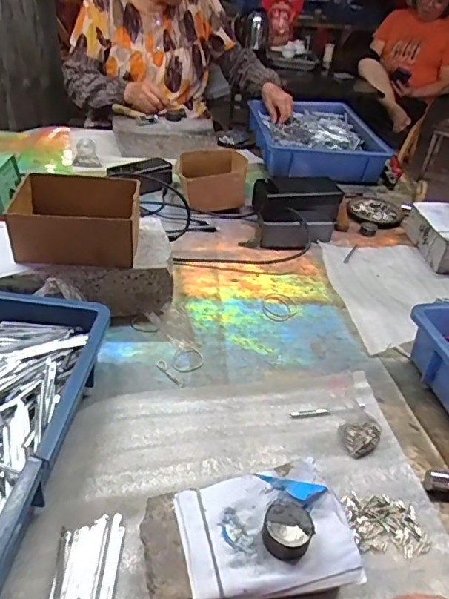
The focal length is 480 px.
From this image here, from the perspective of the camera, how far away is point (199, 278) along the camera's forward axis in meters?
0.74

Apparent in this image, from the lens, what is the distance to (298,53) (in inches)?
82.43

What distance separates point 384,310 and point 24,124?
4.910 ft

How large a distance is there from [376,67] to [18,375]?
6.056 ft

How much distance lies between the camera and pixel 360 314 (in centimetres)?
67.6

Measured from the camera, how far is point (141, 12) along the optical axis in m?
1.22

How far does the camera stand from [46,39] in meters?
1.59

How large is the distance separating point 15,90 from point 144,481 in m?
1.57

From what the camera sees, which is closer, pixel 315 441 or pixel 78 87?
pixel 315 441

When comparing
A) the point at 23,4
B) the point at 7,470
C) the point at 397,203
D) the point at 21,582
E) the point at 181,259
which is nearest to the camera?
the point at 21,582

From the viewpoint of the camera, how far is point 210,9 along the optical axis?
126.9 cm

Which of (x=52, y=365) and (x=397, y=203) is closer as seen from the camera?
(x=52, y=365)

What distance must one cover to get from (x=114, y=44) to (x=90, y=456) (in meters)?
1.13

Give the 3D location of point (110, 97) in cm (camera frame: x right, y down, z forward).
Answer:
(-29.7, -52.3, 124.5)

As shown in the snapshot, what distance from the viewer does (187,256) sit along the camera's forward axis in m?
0.78

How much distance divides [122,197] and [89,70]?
2.605 ft

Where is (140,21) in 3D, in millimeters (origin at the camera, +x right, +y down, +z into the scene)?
(-215, -711, 1231)

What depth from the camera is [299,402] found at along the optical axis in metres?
0.56

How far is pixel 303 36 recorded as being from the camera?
2.14m

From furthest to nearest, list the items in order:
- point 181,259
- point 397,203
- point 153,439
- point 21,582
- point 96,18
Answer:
point 96,18 > point 397,203 > point 181,259 > point 153,439 > point 21,582

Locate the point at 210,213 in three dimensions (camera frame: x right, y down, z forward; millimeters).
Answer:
(-27, -158, 882)

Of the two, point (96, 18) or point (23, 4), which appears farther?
point (23, 4)

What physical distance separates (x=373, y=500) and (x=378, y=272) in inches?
16.42
